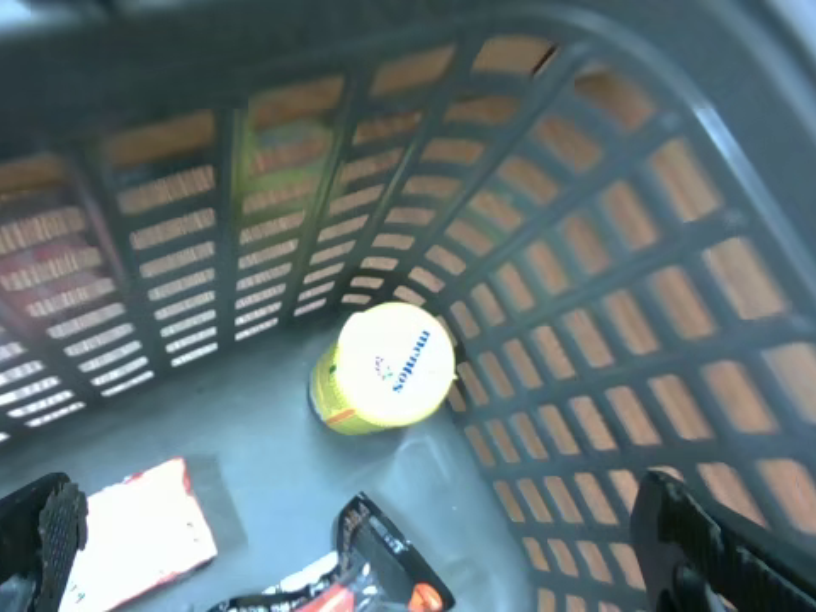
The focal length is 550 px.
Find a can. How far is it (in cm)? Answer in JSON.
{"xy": [385, 371], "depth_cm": 25.1}
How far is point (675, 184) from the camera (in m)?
0.17
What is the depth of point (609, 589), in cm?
26.7
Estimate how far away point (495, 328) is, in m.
0.26
